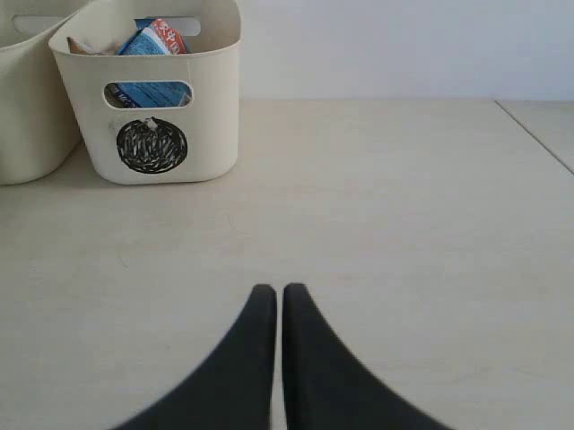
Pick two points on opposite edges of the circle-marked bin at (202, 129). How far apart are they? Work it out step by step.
Actual span: about 15.9 cm
Edges: (67, 92), (239, 92)
Span in pixels = 239 - 67 = 172 px
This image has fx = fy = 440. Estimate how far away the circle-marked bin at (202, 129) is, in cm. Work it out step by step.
Distance from the camera = focal length * actual span / span in pixels = 440 * 15.9 / 172 = 40.7 cm
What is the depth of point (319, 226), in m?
0.421
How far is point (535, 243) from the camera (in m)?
0.406
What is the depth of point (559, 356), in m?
0.309
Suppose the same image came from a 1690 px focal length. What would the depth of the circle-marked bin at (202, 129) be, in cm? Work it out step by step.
Distance from the camera = focal length * actual span / span in pixels = 1690 * 15.9 / 172 = 156.2 cm
